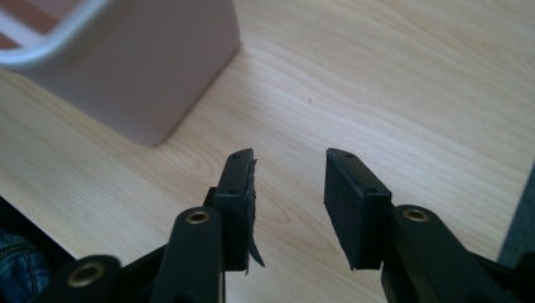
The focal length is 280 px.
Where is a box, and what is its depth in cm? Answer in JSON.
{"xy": [144, 62], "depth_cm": 18.2}
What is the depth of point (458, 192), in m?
0.218
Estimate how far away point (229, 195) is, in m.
0.074
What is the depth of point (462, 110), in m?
0.239
